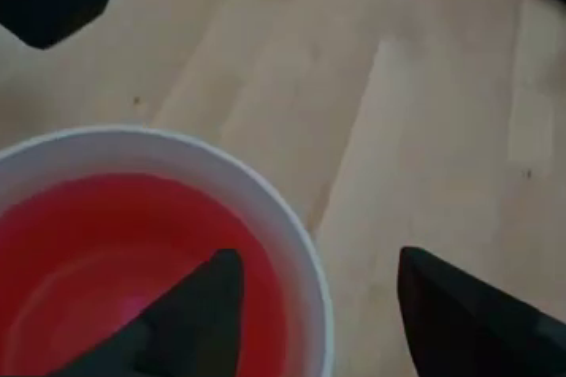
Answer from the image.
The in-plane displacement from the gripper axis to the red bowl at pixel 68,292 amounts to 10 centimetres left and 6 centimetres down.
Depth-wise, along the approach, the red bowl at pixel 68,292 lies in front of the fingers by 10 centimetres.
